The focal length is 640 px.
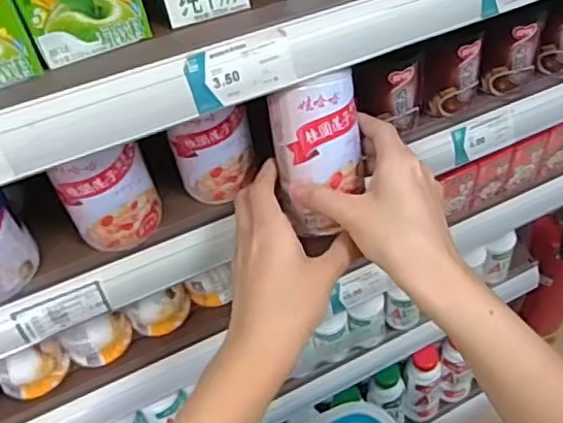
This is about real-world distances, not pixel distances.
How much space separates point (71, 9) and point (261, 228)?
0.585ft

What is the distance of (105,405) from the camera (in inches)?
29.63

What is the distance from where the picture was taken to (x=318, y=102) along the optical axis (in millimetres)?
450

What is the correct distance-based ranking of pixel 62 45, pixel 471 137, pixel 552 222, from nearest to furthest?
pixel 62 45 → pixel 471 137 → pixel 552 222

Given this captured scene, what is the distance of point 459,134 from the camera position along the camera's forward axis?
583 mm

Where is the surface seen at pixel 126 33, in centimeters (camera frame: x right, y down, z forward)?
(-9.6, -11.3, 41.1)

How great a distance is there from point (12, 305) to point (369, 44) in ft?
1.084

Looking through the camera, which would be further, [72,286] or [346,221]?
[72,286]

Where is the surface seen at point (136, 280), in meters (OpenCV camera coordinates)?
(-0.114, 0.053, 0.549)

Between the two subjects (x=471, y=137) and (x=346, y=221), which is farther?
(x=471, y=137)

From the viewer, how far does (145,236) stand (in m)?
0.540

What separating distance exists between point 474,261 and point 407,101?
0.385m

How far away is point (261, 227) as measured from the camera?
0.438m

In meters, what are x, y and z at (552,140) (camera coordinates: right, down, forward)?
(0.310, -0.080, 0.692)

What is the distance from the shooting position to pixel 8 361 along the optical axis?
613 millimetres

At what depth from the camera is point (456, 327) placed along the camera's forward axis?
0.412m

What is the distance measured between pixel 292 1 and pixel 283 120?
85 millimetres

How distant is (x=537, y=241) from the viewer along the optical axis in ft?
3.464

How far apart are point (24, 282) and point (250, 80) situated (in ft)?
0.801

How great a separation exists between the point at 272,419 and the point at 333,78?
2.112 ft

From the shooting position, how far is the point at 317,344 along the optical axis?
85.3 centimetres

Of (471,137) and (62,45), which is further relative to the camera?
(471,137)

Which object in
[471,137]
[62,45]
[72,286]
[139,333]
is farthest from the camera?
[139,333]
